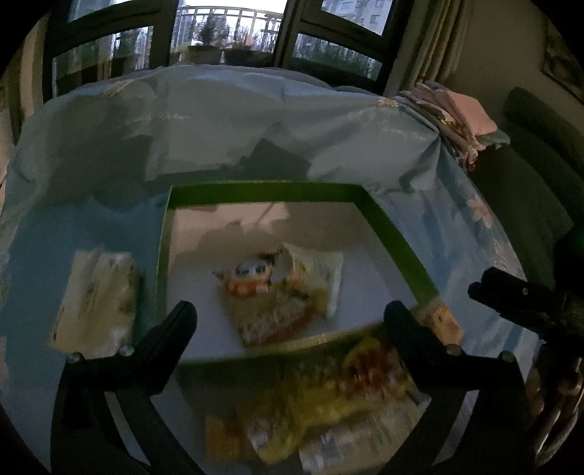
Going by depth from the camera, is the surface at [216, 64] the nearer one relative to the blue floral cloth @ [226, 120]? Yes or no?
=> no
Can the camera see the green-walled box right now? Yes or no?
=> yes
